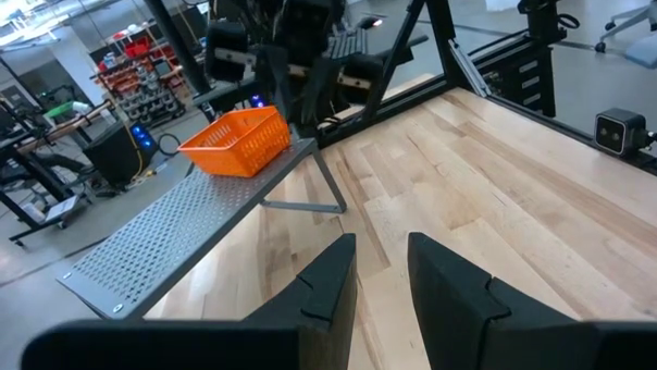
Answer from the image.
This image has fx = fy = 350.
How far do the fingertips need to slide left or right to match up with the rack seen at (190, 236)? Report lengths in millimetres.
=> Left by 193 millimetres
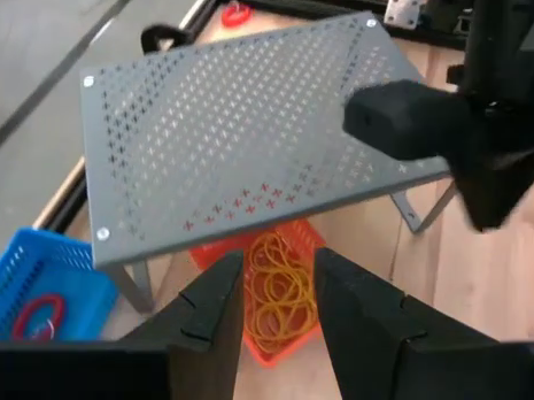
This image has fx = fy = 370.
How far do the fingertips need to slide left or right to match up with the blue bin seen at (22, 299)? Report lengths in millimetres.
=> Left by 237 millimetres
